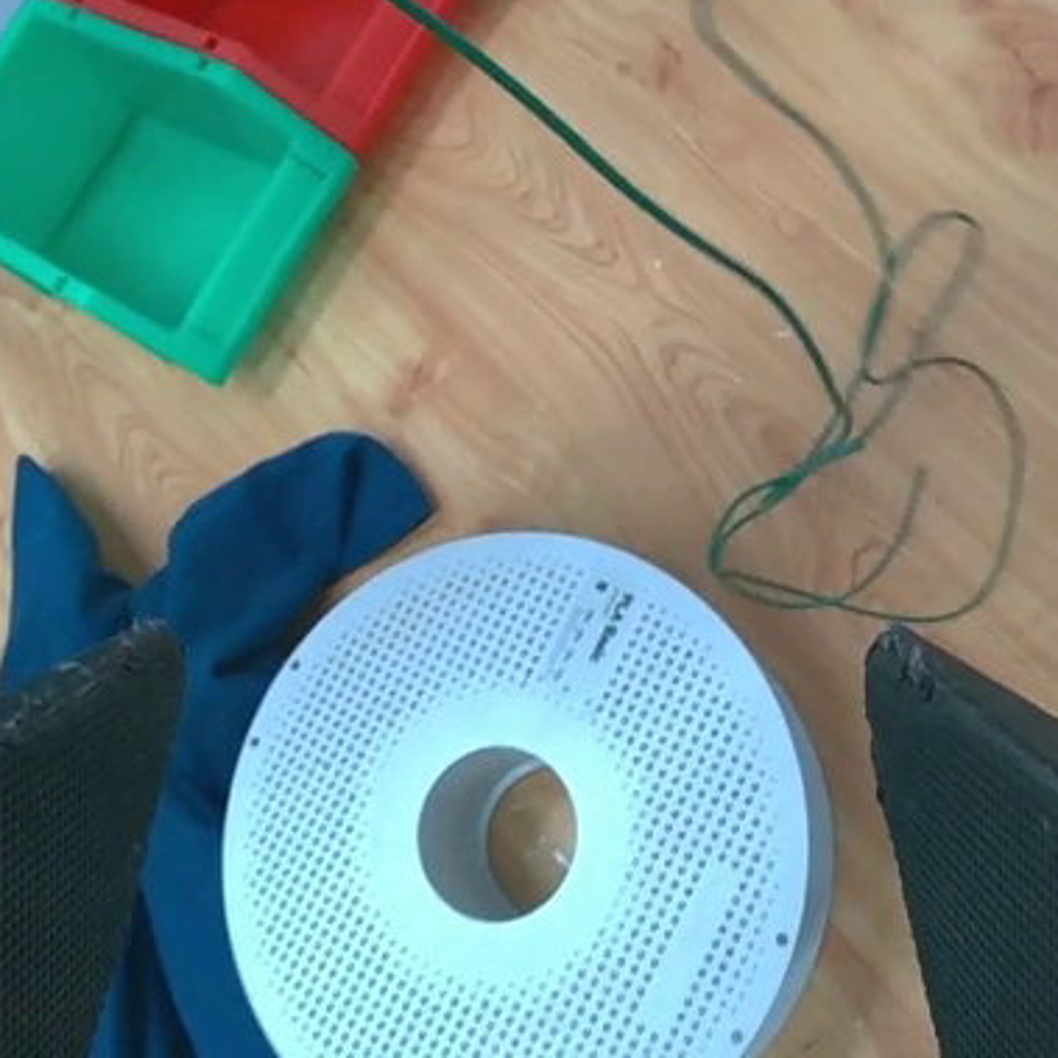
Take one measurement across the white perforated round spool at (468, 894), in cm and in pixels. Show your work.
Actual size ≈ 19.6 cm
Edges: (276, 1049), (756, 665)
Size in pixels = √((756 − 276)² + (1049 − 665)²) = 615 px
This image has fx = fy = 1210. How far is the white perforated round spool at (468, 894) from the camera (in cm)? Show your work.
Distance = focal length × actual size / size in pixels = 1210 × 19.6 / 615 = 38.6 cm
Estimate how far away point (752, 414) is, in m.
0.47
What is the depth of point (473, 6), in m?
0.58
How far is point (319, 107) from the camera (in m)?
0.53
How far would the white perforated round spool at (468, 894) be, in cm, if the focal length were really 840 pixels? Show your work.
Distance = focal length × actual size / size in pixels = 840 × 19.6 / 615 = 26.8 cm
